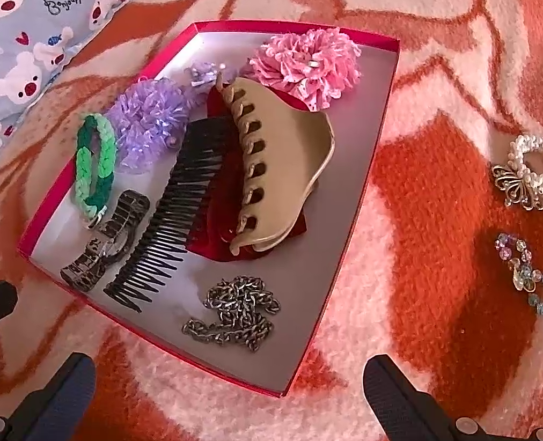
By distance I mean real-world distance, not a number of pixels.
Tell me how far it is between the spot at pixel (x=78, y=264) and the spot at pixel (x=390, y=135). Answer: Roughly 0.237 m.
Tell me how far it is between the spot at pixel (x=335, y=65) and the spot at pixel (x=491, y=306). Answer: Roughly 0.189 m.
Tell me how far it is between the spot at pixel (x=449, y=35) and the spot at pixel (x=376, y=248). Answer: Roughly 0.268 m.
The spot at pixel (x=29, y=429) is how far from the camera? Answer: Its depth is about 0.052 m.
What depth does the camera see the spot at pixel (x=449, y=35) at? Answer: 0.277 m or so.
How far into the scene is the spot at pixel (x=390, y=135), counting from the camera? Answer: I'd say 0.229 m.
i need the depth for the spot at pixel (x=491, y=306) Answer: Around 0.169 m.
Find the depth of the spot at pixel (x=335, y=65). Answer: 0.216 m, roughly.
